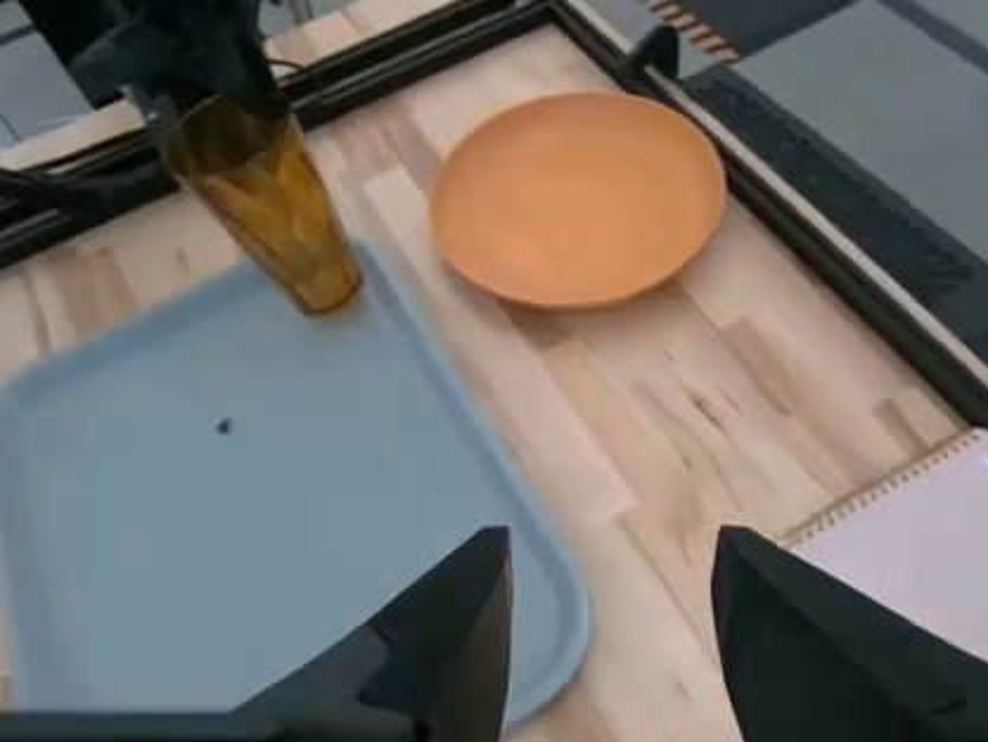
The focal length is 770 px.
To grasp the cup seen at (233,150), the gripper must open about 7.4 cm.
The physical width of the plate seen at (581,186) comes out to 24.9 cm.
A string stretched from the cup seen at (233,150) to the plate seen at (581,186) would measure 30.1 cm.
